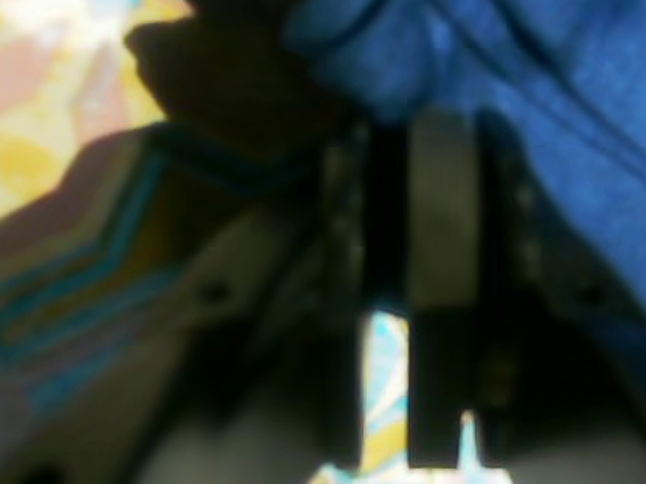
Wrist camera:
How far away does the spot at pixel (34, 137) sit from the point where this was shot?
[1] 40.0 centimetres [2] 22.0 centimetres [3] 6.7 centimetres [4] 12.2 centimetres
[4] 12.2 centimetres
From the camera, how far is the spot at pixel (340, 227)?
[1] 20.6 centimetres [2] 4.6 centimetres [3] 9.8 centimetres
[3] 9.8 centimetres
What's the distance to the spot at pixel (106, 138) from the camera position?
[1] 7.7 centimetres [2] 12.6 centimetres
[2] 12.6 centimetres
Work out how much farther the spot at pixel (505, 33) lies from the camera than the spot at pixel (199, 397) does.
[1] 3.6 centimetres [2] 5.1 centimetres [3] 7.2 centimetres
[3] 7.2 centimetres
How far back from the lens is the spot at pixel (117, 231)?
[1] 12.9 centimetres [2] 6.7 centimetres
[1] 12.9 centimetres
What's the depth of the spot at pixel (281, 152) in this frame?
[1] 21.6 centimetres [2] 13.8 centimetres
[2] 13.8 centimetres
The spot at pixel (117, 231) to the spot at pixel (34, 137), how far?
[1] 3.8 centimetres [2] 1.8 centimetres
[2] 1.8 centimetres
